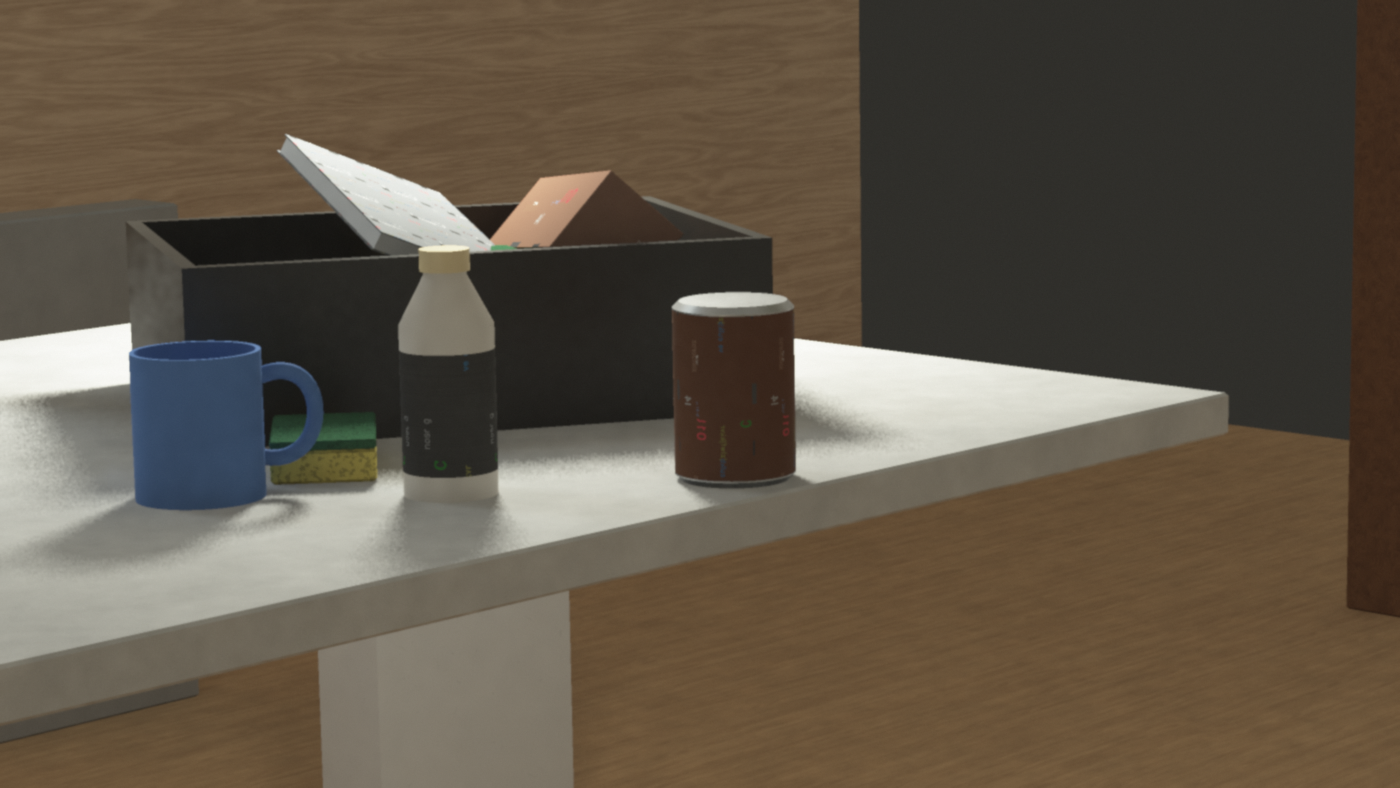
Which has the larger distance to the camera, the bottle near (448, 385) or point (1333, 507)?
Point (1333, 507).
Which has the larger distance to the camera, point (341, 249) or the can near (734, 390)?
Point (341, 249).
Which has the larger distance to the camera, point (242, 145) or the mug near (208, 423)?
Point (242, 145).
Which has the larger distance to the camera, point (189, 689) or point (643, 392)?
Point (189, 689).
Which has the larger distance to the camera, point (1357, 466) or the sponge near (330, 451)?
Point (1357, 466).
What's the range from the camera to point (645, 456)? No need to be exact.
Approximately 2.0 m.
